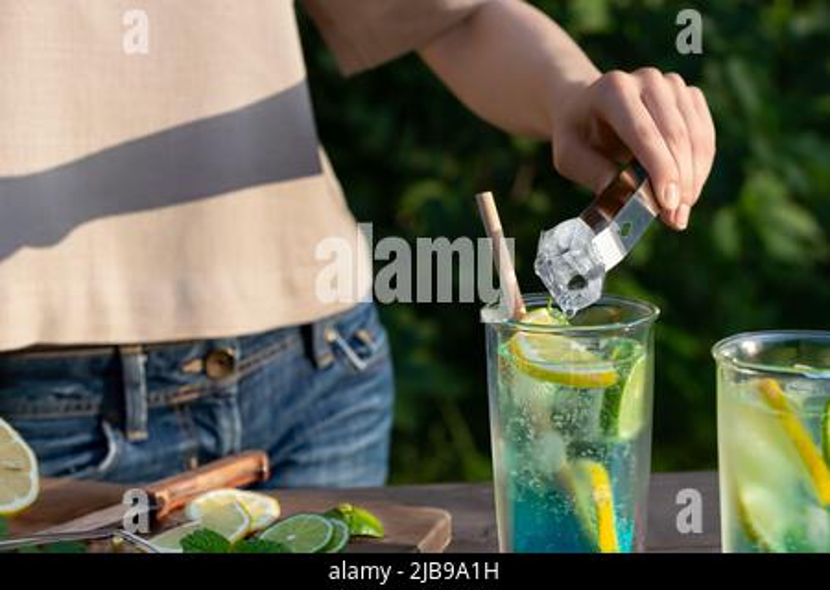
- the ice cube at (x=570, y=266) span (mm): 45
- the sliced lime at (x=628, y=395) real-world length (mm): 49
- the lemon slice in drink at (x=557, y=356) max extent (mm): 55
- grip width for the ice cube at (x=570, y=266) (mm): 32
